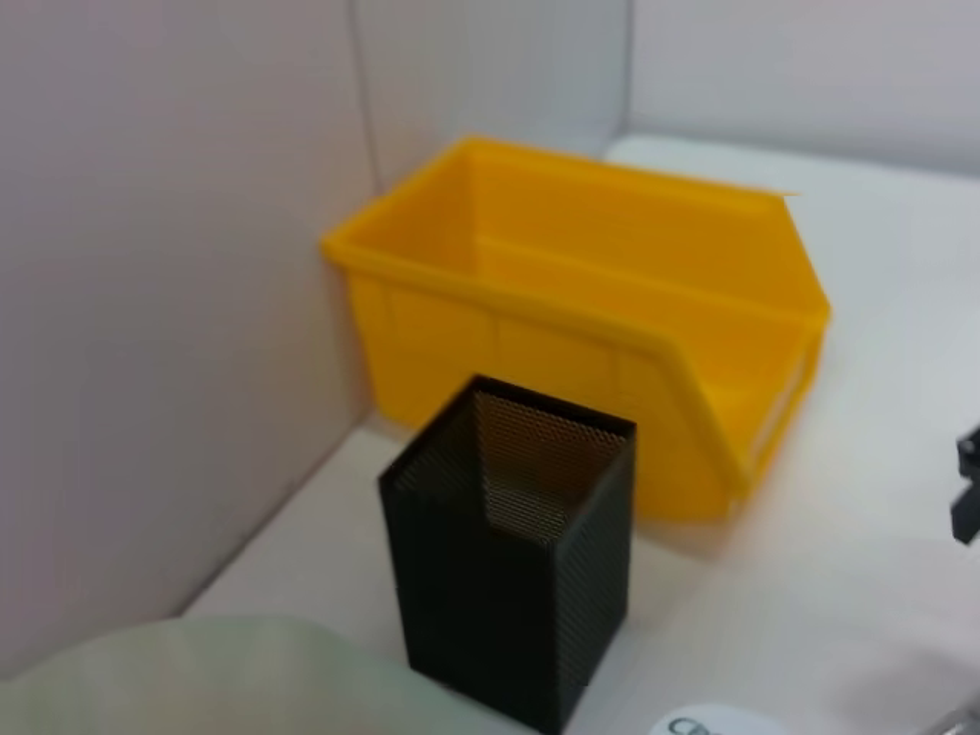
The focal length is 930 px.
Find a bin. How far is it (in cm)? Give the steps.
Location: (654, 299)
Opposite edges: (349, 288), (813, 375)
Size in the image = √((813 − 349)² + (375 − 288)²) = 472 px
Physical size ≈ 24.4 cm
Distance = focal length × physical size ÷ size in the image = 930 × 24.4 ÷ 472 = 48.1 cm
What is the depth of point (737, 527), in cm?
45.5
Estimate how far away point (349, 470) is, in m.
0.504
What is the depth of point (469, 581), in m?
0.336
